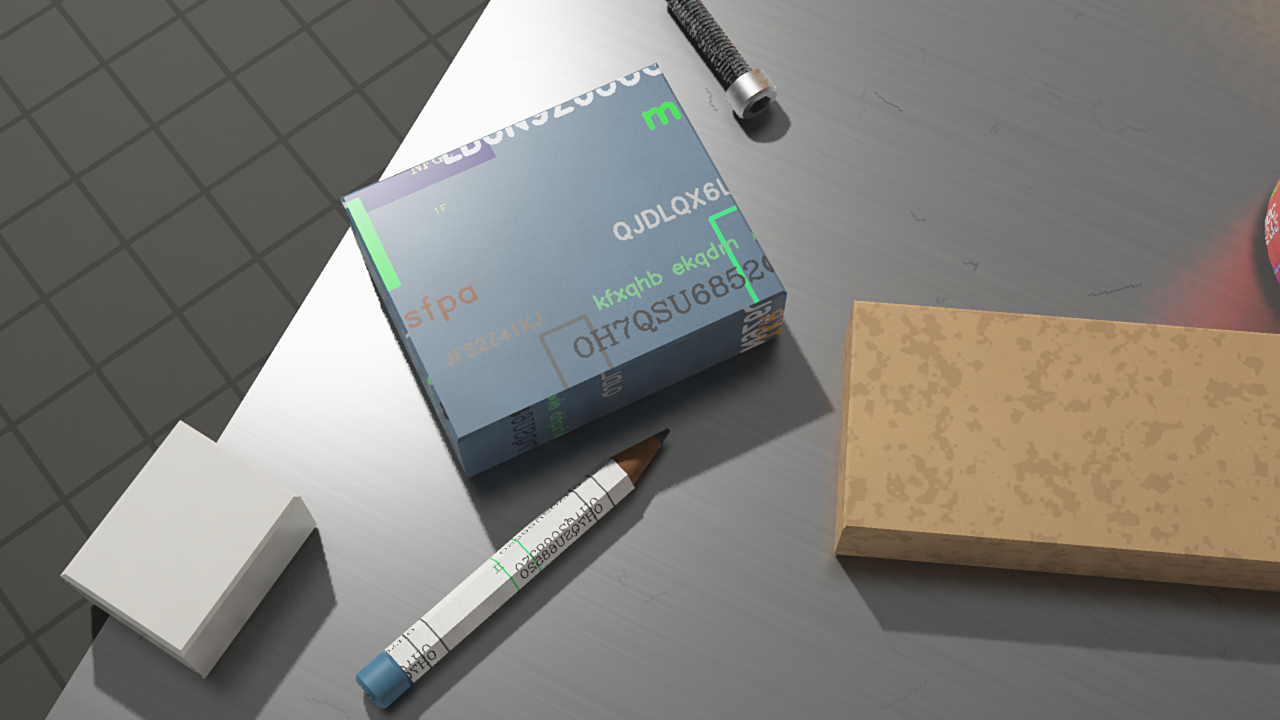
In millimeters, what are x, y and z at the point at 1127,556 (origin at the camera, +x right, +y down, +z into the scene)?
(113, 45, 421)

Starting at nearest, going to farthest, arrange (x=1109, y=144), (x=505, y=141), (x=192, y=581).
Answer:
(x=192, y=581), (x=505, y=141), (x=1109, y=144)

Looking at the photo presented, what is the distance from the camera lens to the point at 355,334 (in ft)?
1.520

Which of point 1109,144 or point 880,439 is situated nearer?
point 880,439

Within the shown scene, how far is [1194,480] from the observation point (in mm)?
424

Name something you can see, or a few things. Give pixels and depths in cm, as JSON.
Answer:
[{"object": "block", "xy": [191, 548], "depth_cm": 41.7}, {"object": "bolt", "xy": [726, 60], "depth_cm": 48.1}]

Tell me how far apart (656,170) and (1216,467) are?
151 mm

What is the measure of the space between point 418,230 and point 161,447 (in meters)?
0.080

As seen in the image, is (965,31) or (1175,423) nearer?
(1175,423)

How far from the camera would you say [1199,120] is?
0.485 meters

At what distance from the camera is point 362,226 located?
0.443m

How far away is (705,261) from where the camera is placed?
1.442ft

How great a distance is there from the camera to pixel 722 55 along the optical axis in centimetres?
48.2

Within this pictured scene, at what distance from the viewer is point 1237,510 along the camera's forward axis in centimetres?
42.1

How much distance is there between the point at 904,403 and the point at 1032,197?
0.080m

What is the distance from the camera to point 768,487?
0.448 meters

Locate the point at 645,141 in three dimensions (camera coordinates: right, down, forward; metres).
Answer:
(0.001, -0.054, 0.452)

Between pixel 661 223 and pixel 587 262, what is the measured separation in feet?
0.068
